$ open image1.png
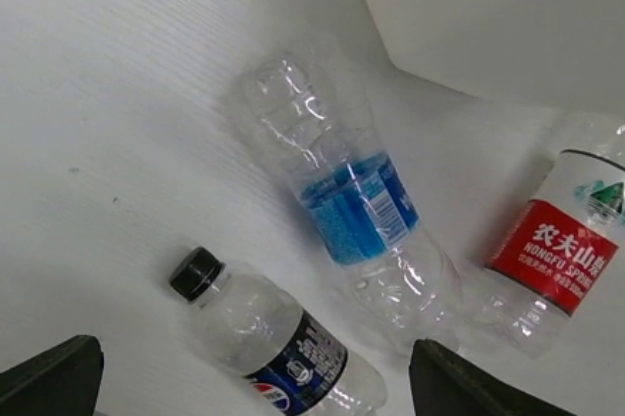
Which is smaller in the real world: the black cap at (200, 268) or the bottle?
the black cap

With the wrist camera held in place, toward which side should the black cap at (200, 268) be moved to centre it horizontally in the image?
right

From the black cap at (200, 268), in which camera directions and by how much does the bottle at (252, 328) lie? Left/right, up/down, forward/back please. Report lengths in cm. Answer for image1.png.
right by 3.0 cm, down by 3.5 cm, forward by 0.6 cm

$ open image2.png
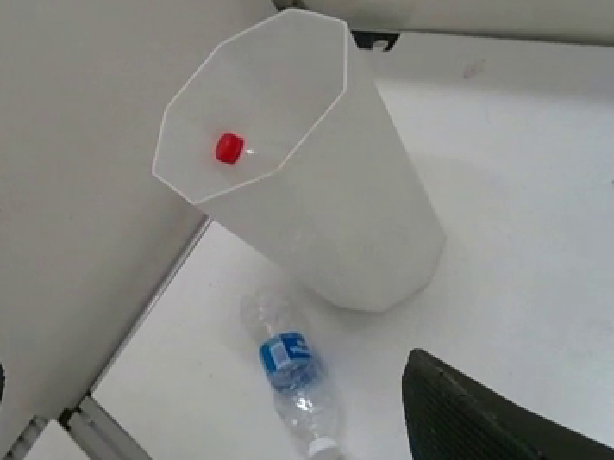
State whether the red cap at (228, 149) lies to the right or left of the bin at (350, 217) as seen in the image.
left

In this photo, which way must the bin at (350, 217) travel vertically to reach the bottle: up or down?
down

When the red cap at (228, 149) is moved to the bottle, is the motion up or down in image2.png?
down

